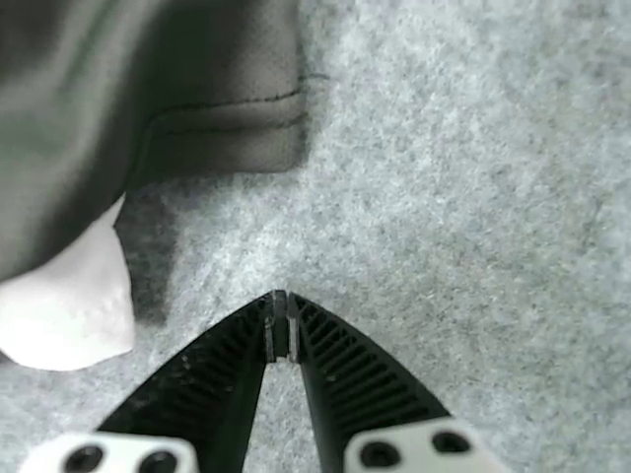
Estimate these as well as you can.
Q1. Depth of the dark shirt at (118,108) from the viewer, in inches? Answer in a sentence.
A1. The range from the camera to the dark shirt at (118,108) is 3.0 in.

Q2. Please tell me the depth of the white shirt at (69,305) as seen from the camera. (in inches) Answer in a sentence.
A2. The z-distance from the camera to the white shirt at (69,305) is 4.0 in.

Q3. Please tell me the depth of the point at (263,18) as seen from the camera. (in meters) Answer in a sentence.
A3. The z-distance from the camera to the point at (263,18) is 0.099 m.

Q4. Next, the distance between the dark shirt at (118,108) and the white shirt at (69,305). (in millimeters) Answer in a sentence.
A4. The 3D distance between the dark shirt at (118,108) and the white shirt at (69,305) comes to 49 mm.

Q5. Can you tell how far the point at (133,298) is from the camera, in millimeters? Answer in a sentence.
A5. Along the camera's viewing axis, the point at (133,298) is 128 mm out.

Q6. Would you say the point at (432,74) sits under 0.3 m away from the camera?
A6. Yes.

